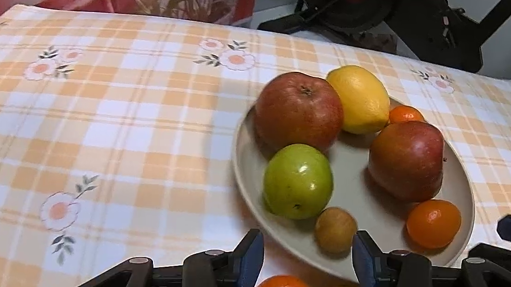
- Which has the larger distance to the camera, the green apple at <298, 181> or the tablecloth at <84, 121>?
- The tablecloth.
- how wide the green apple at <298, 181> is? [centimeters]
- Approximately 4.4 centimeters.
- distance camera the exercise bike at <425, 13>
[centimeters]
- Approximately 111.6 centimeters.
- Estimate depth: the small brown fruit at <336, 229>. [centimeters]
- Approximately 20.9 centimeters.
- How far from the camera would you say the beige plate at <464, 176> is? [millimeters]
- Approximately 276 millimeters.
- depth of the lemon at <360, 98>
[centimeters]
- Approximately 27.0 centimeters.
